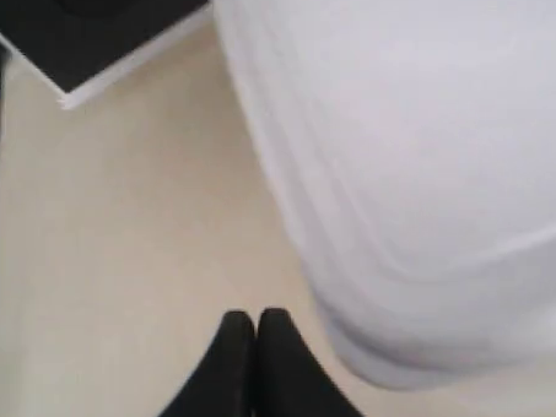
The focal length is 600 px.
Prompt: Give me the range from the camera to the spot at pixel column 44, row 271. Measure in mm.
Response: Approximately 247 mm.

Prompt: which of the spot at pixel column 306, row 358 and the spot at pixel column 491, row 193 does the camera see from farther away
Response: The spot at pixel column 491, row 193.

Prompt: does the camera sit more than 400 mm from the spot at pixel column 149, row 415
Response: No.

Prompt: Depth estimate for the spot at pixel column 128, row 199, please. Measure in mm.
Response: Approximately 246 mm.

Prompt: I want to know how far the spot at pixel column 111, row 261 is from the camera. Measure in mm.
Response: Approximately 232 mm.

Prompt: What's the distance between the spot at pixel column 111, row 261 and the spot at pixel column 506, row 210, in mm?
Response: Approximately 143 mm.

